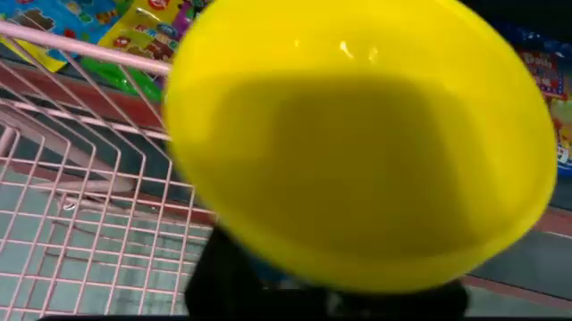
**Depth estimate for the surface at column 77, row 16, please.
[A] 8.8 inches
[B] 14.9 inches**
[B]

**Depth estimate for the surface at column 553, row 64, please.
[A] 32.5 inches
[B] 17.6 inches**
[B]

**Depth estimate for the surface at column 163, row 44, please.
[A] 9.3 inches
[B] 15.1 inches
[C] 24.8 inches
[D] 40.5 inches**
[B]

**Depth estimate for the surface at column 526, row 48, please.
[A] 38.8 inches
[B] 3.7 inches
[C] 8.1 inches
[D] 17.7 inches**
[D]

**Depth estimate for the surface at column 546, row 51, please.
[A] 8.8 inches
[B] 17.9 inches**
[B]

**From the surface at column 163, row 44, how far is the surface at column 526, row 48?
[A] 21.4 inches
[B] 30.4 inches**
[A]

